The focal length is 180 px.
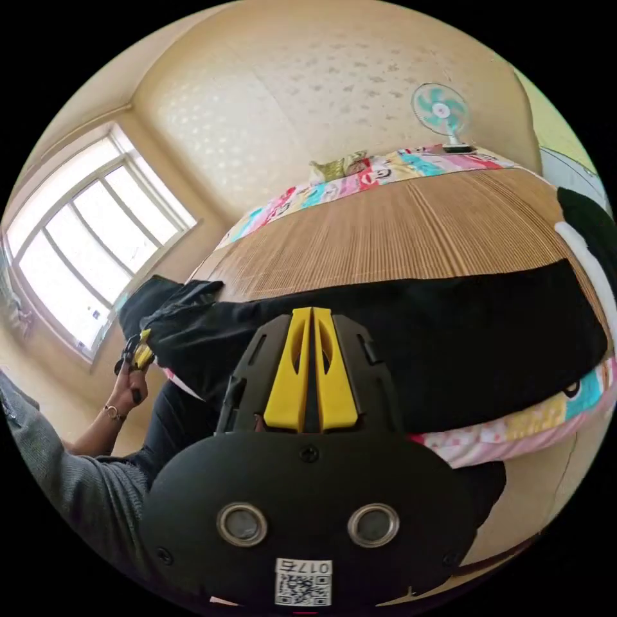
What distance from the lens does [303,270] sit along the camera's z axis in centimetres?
49.4

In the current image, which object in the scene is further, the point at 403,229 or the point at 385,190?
the point at 385,190

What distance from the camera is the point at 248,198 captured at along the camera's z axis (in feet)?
5.550

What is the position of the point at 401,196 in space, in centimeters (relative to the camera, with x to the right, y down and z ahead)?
(34.6, -43.6, 52.7)

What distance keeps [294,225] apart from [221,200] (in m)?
1.671

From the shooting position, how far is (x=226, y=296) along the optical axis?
0.633 m

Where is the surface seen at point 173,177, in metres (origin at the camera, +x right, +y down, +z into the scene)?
(-1.571, -1.601, 1.362)

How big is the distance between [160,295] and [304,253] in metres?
0.721

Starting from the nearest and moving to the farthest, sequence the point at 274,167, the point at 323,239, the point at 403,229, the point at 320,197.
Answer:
the point at 403,229 < the point at 323,239 < the point at 320,197 < the point at 274,167

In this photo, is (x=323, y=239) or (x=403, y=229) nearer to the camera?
(x=403, y=229)

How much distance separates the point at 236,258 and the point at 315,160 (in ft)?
3.958

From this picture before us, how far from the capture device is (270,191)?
1.581 meters

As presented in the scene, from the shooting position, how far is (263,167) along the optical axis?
4.500ft

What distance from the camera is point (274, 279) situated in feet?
1.767

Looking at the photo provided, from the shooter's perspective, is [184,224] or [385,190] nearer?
[385,190]

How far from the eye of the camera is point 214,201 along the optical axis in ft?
5.821

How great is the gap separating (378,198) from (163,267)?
1.906 meters

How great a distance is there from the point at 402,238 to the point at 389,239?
0.035 meters

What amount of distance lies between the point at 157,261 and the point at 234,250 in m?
1.106

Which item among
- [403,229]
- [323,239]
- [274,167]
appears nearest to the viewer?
[403,229]

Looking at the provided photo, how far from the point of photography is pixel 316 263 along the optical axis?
1.602 feet

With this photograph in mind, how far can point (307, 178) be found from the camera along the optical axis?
138.8 cm

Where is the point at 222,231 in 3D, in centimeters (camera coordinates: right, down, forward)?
(-106.0, -103.7, 195.7)
